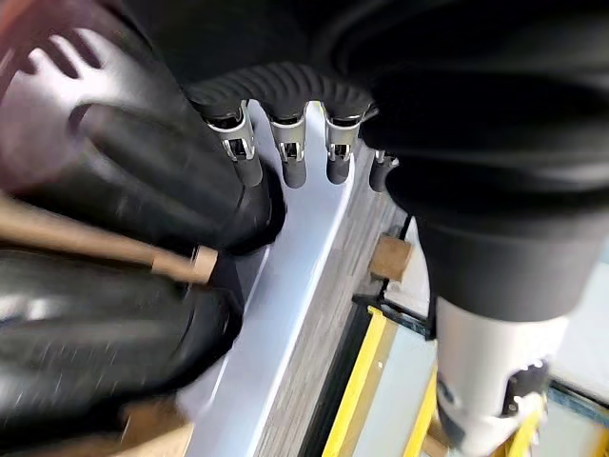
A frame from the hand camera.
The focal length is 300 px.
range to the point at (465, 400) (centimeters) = 7.7
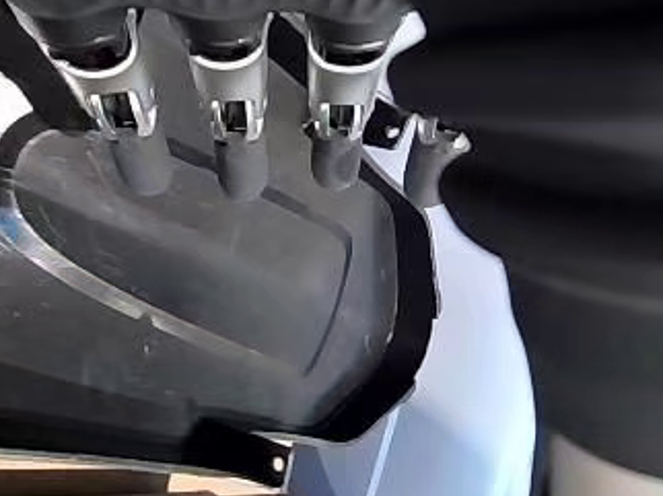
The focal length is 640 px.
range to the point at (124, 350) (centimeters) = 24.2
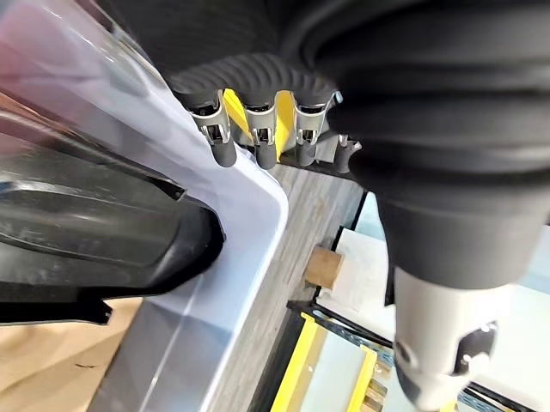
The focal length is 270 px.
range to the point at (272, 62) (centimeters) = 7.3
